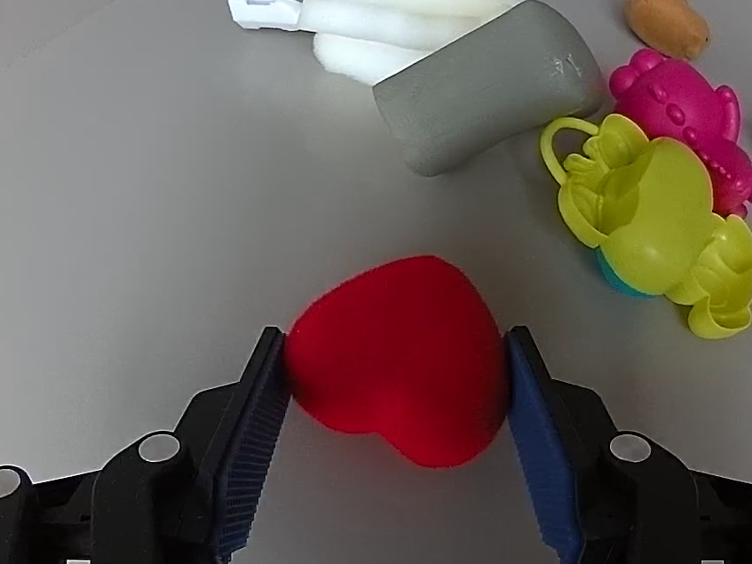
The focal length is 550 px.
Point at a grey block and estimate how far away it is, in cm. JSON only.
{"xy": [526, 70], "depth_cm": 13.7}
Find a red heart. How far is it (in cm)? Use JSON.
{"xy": [398, 354], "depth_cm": 10.1}
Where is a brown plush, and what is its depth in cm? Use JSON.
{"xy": [660, 13], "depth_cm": 22.1}
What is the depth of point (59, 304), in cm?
13.2
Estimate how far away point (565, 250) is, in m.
0.157
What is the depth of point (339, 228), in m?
0.156
